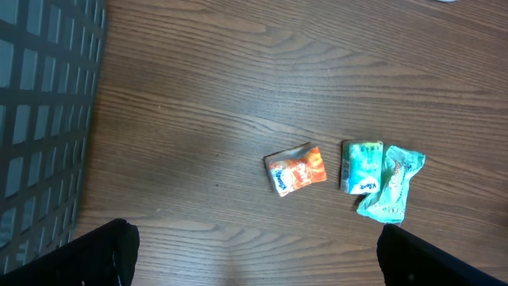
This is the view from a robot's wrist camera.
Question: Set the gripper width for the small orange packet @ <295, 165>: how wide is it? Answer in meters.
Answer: 0.076 m

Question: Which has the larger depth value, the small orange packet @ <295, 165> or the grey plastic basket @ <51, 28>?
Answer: the small orange packet

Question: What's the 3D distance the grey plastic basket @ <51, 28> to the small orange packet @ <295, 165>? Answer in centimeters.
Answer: 27.7 cm

